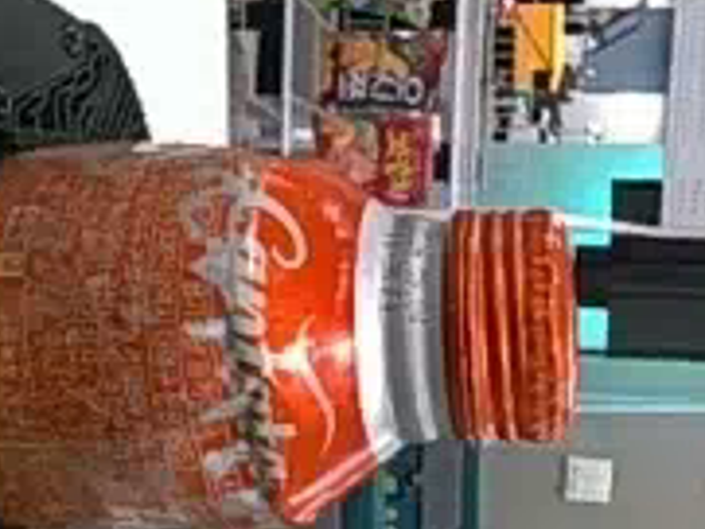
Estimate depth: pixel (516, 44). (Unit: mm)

About 7959 mm.

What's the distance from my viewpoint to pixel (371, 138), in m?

About 1.535 m.

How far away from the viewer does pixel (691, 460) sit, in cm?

About 215.4 cm.

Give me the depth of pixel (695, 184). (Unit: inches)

About 57.1 in.

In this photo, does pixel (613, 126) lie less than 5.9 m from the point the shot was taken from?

No.

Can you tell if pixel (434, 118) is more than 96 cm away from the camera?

Yes.

